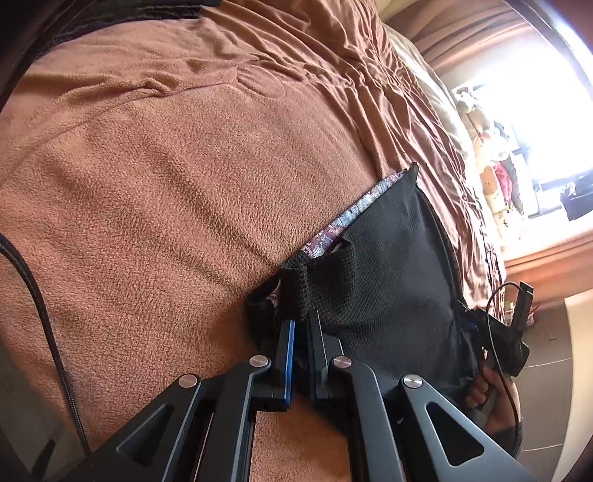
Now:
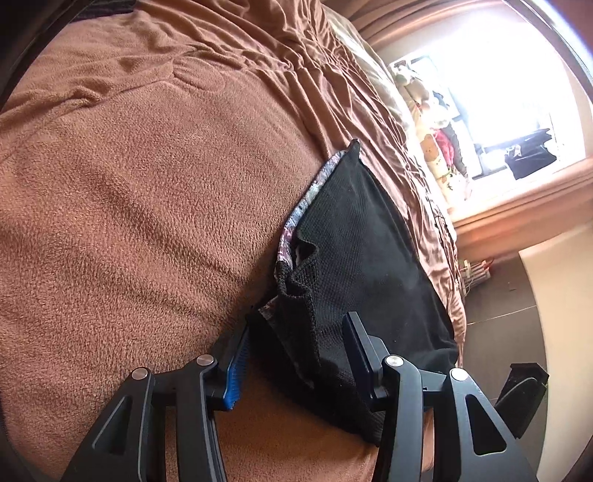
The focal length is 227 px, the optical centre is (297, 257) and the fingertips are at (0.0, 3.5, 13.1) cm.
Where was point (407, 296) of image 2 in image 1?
[443, 322]
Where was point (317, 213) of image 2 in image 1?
[367, 220]
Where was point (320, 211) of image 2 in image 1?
[370, 220]
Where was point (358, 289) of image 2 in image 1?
[397, 300]
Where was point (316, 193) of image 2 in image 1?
[369, 203]
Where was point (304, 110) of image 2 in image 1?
[362, 126]
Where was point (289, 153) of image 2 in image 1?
[341, 163]
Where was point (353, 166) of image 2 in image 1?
[410, 188]
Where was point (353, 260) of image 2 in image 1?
[396, 272]
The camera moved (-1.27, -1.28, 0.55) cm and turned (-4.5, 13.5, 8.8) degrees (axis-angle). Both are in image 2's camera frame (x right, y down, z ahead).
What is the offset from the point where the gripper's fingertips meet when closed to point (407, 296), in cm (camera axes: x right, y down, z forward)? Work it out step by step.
In image 1: (443, 322)
Lens distortion: too large to triangulate
Depth by eye ~ 26.3 cm
Right of the camera ~ 14.1 cm
Down from the camera ~ 5.1 cm
From the fingertips = (right, down, depth) - fingertips = (14.1, 5.1, 26.3) - (0.0, 3.5, 13.1) = (14.1, 1.6, 13.2) cm
Between the fingers? no
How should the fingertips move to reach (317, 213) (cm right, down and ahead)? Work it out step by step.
In image 1: (367, 220)
Lens distortion: too large to triangulate
Depth by eye ~ 18.4 cm
Right of the camera = (x - centre x) * depth / focal length = (317 - 297) * 18.4 / 227 = 1.6 cm
Down from the camera = (y - centre y) * depth / focal length = (213 - 257) * 18.4 / 227 = -3.6 cm
From the fingertips = (right, down, depth) - fingertips = (1.6, -3.6, 18.4) - (0.0, 3.5, 13.1) = (1.6, -7.1, 5.3) cm
Between the fingers? no
